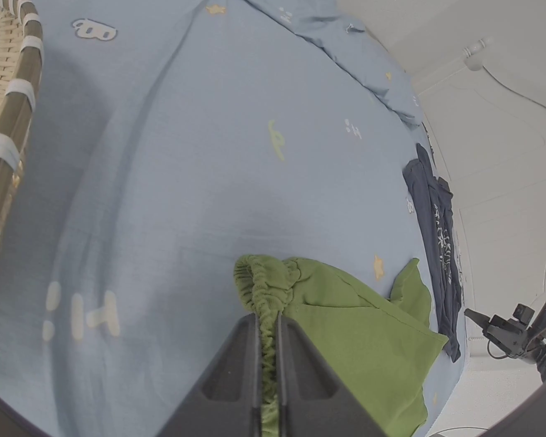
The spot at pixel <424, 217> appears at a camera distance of 0.472 m.
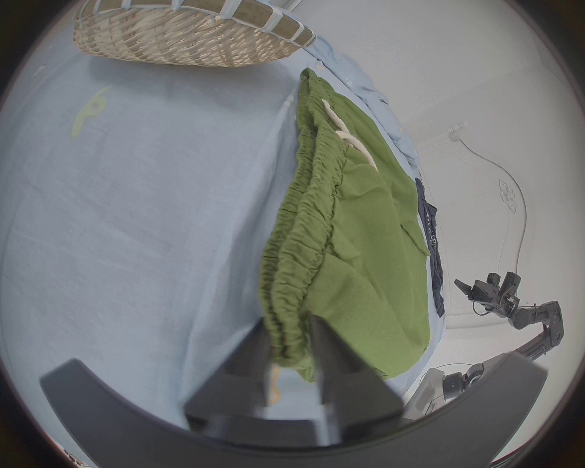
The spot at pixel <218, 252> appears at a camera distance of 0.079 m.
